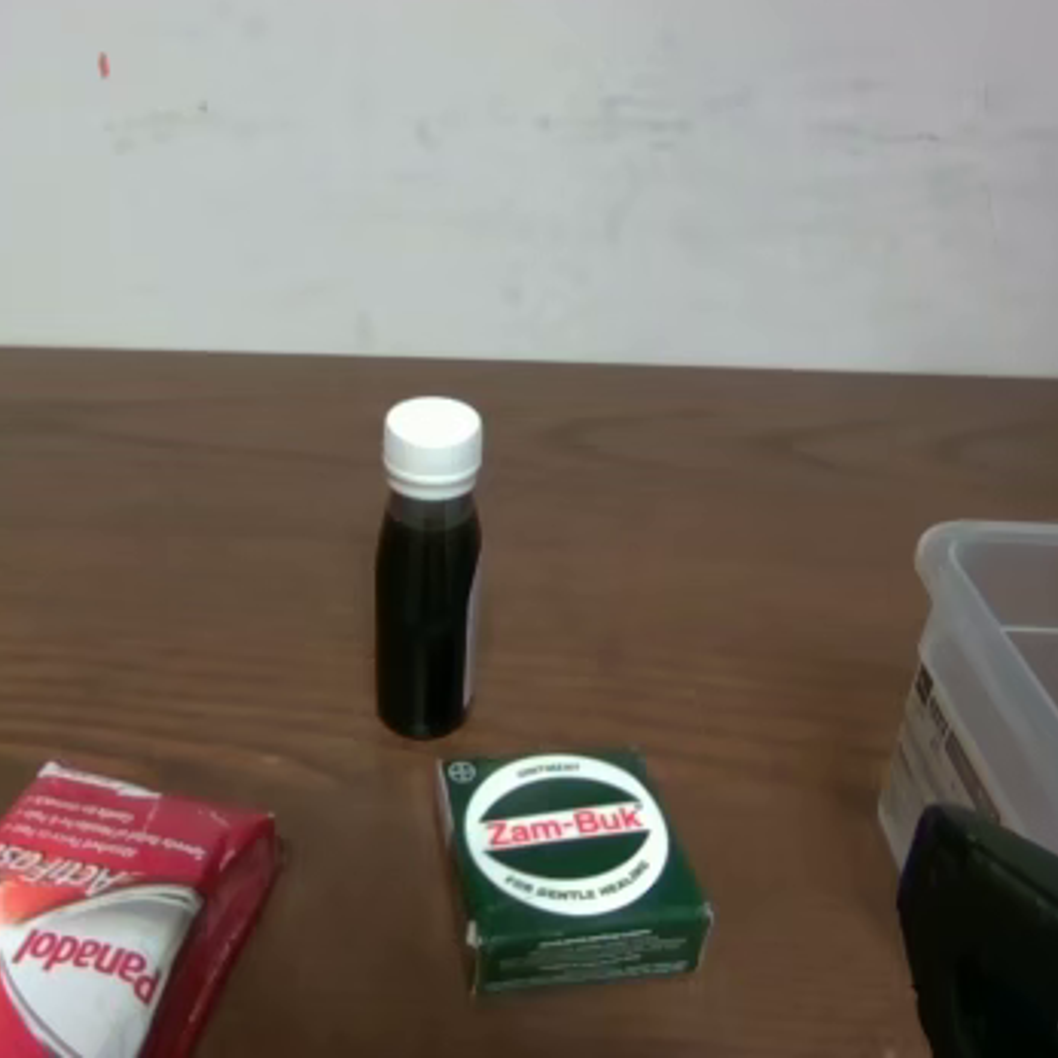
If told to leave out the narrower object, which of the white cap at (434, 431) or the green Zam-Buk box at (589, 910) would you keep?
The green Zam-Buk box
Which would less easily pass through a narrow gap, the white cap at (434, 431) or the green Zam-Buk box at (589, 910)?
The green Zam-Buk box
